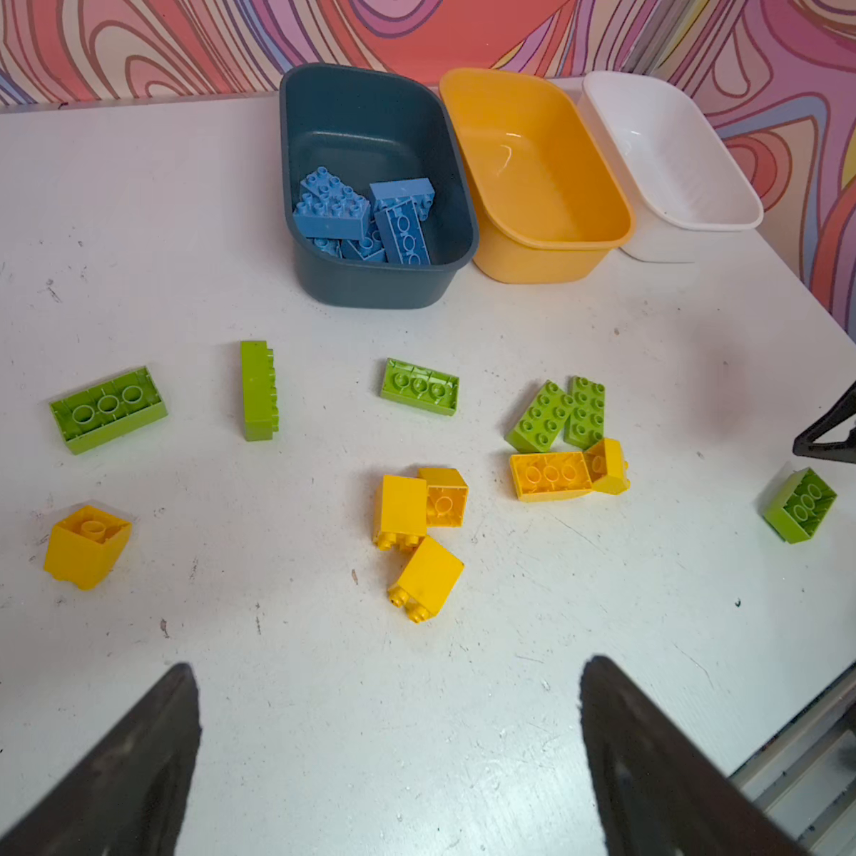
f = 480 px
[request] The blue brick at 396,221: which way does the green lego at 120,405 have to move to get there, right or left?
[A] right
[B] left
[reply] [A] right
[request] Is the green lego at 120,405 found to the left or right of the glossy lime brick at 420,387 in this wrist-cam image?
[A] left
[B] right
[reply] [A] left
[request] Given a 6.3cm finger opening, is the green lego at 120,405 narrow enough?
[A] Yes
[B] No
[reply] [A] Yes
